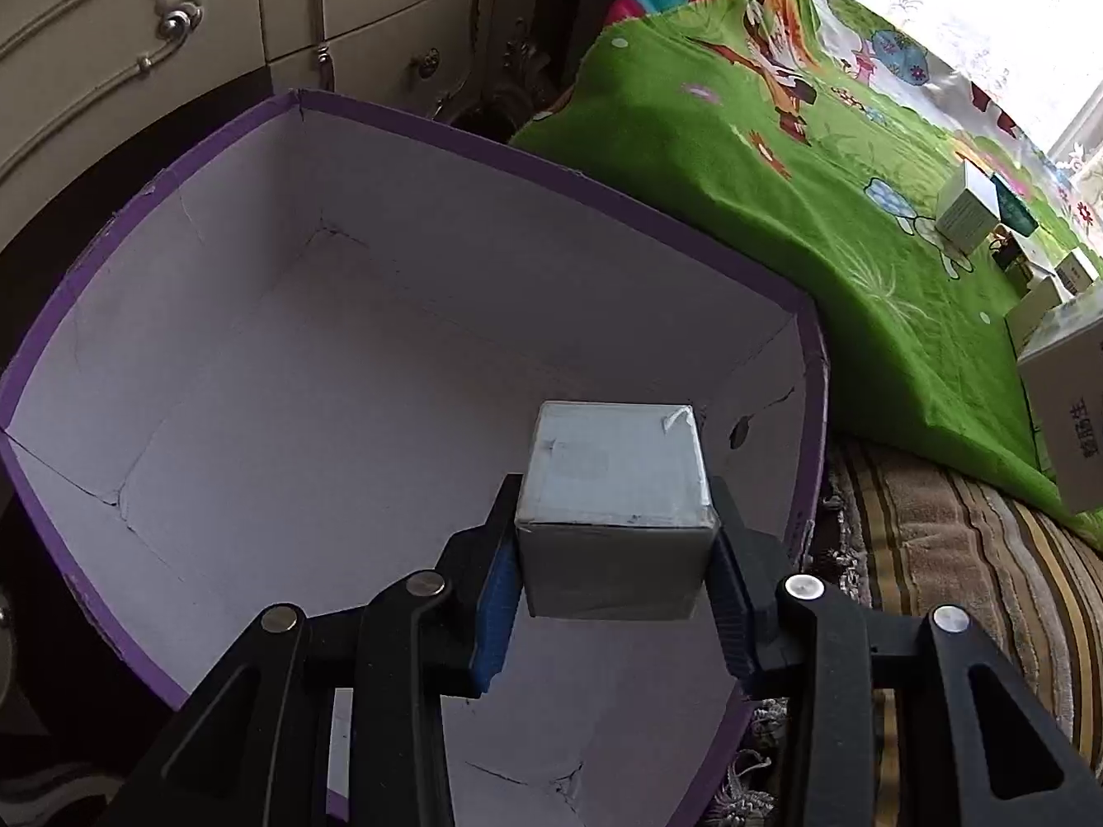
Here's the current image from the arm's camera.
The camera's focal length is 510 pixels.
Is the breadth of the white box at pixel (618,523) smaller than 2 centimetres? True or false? false
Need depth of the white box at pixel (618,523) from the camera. 94 millimetres
